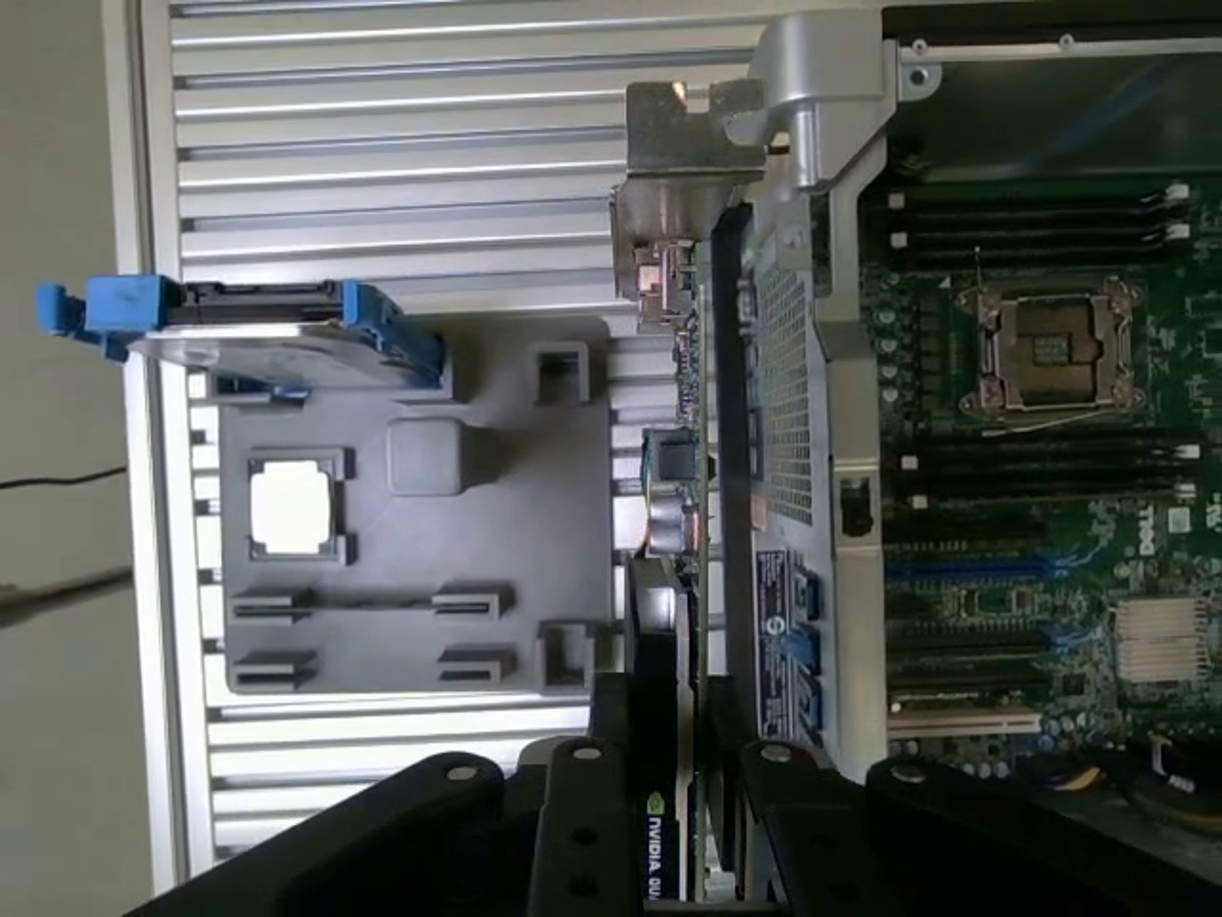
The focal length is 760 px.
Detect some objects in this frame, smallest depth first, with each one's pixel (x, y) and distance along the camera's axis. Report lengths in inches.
green computer motherboard: [1049, 352], 15.7 in
gray plastic tray: [468, 545], 16.4 in

